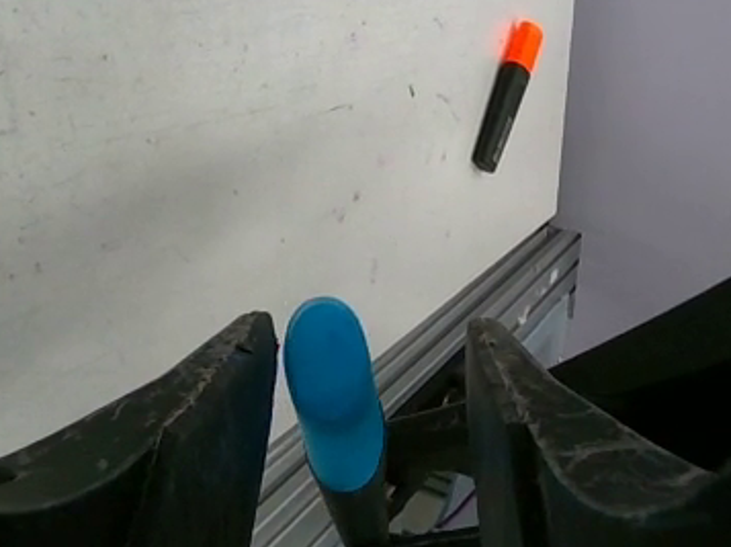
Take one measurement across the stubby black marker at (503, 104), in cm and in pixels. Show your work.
Physical size ≈ 10.8 cm
Edges: (482, 171), (531, 23)
Size in the image = √((531 - 482)² + (171 - 23)²) = 156 px
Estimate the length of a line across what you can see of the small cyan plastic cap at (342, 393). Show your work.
Physical size ≈ 1.5 cm
Edges: (293, 404), (373, 387)
Size in the image = √((373 - 293)² + (404 - 387)²) = 82 px
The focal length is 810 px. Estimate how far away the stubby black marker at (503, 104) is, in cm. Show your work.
Distance from the camera = focal length × physical size / size in the image = 810 × 10.8 / 156 = 56.1 cm
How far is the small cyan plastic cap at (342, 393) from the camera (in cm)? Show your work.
Distance from the camera = focal length × physical size / size in the image = 810 × 1.5 / 82 = 14.8 cm
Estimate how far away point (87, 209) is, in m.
0.270
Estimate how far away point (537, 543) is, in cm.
5.9
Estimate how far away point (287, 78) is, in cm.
35.1
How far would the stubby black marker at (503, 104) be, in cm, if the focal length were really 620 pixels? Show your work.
Distance from the camera = focal length × physical size / size in the image = 620 × 10.8 / 156 = 42.9 cm
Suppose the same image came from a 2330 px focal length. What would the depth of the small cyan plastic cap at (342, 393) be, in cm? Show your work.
Distance from the camera = focal length × physical size / size in the image = 2330 × 1.5 / 82 = 42.6 cm
